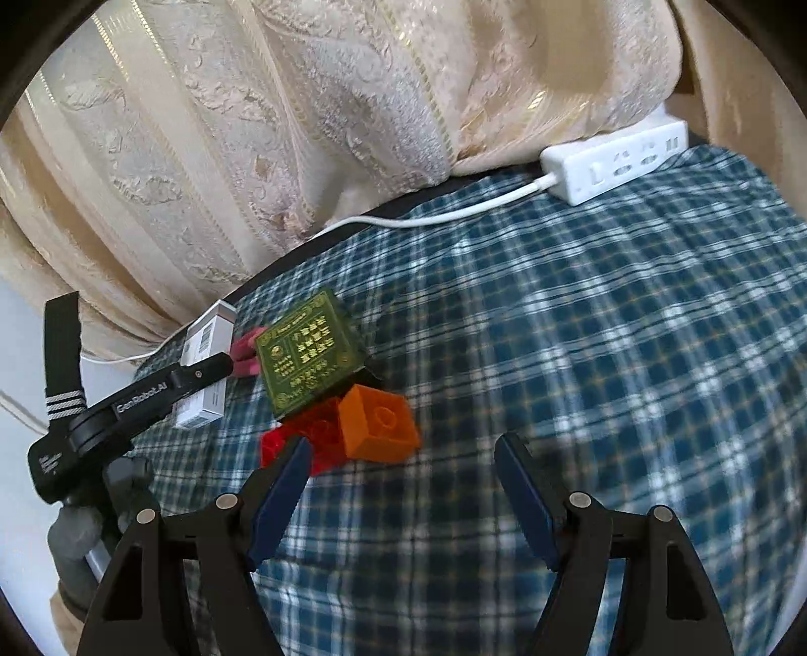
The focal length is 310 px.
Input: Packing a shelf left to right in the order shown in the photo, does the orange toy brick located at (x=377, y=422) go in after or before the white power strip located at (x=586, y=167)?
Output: before
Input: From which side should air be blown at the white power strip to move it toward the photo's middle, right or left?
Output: right
